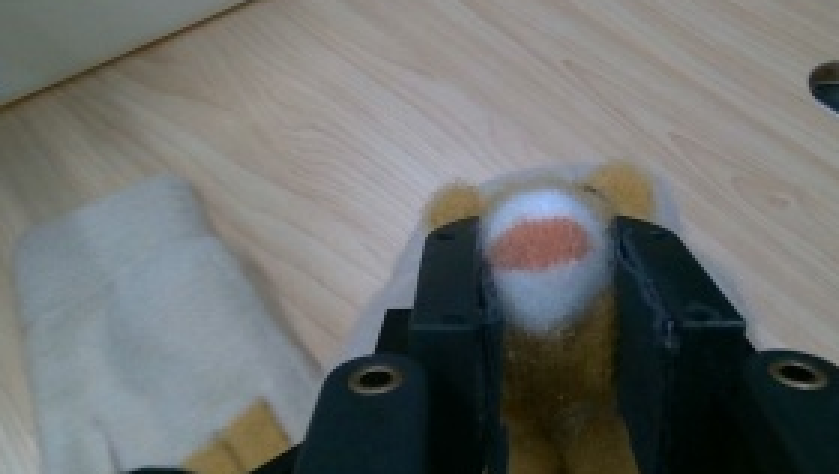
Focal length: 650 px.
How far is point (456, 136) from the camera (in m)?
0.33
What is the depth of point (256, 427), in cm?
22.7
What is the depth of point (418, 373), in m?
0.07
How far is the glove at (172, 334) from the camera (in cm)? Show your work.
Real size ~ 9.7 cm
Edge pixels: (27, 360), (269, 317)
Size in the image = sqrt((269 - 27)**2 + (360 - 317)**2) = 246 px
Distance = focal length * real size / size in the image = 650 * 9.7 / 246 = 25.6 cm
